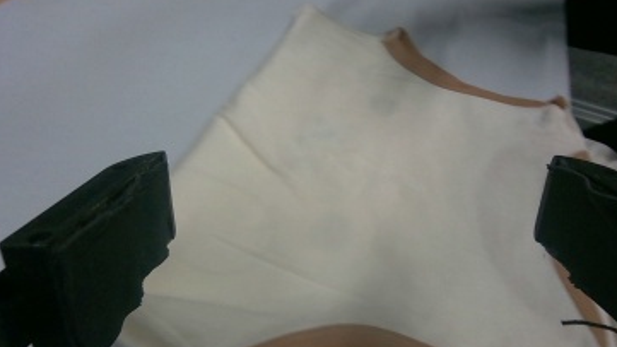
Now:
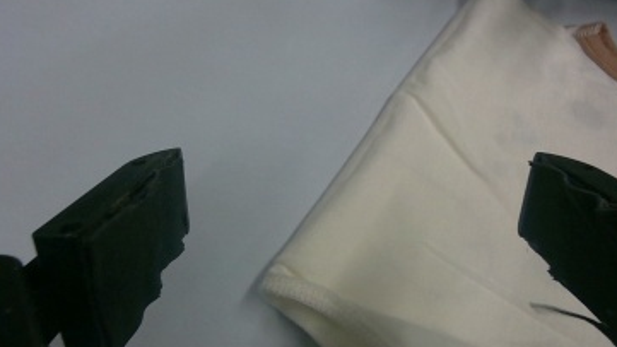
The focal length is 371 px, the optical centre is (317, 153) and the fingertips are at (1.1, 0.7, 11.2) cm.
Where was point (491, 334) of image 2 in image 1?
[261, 296]
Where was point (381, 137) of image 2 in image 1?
[187, 155]
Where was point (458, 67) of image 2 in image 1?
[267, 86]
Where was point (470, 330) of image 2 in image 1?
[244, 297]
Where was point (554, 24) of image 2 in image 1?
[364, 35]
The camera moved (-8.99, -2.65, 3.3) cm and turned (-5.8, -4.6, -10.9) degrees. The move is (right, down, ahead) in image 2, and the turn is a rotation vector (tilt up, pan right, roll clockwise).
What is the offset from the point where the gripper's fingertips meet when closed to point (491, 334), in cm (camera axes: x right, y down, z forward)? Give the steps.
Match in image 1: (261, 296)
Lens distortion: small
With the camera's turn undone = (261, 296) rotated by (5.8, 4.6, 10.9) degrees = (271, 244)
Disparity in x = 271 - 491 = -220 px
Pixels from centre = 271 - 317 = -46 px
Depth = (focal length * move right - pixels from centre * move ahead) / disparity = (371 * (-8.99) - (-46) * 3.3) / (-220) = (-3335.29 - (-151.8)) / (-220) = -3183.49 / (-220) = 14.5 cm
Right of the camera = (x - centre x) * depth / focal length = (491 - 317) * 14.5 / 371 = 6.8 cm
Down from the camera = (y - centre y) * depth / focal length = (334 - 153) * 14.5 / 371 = 7.1 cm
From the fingertips = (right, down, depth) - fingertips = (6.8, 7.1, 14.5) - (1.1, 0.7, 11.2) = (5.7, 6.4, 3.3) cm
Between the fingers? no
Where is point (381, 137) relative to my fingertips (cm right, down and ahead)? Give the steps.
Match in image 1: (187, 155)
Lens distortion: small
With the camera's turn undone = (187, 155) rotated by (5.8, 4.6, 10.9) degrees = (224, 96)
Disparity in x = 224 - 381 = -157 px
Pixels from centre = 224 - 317 = -93 px
Depth = (focal length * move right - pixels from centre * move ahead) / disparity = (371 * (-8.99) - (-93) * 3.3) / (-157) = (-3335.29 - (-306.9)) / (-157) = -3028.39 / (-157) = 19.3 cm
Right of the camera = (x - centre x) * depth / focal length = (381 - 317) * 19.3 / 371 = 3.3 cm
Down from the camera = (y - centre y) * depth / focal length = (137 - 153) * 19.3 / 371 = -0.8 cm
From the fingertips = (right, down, depth) - fingertips = (3.3, -0.8, 19.3) - (1.1, 0.7, 11.2) = (2.2, -1.5, 8.1) cm
Between the fingers? no
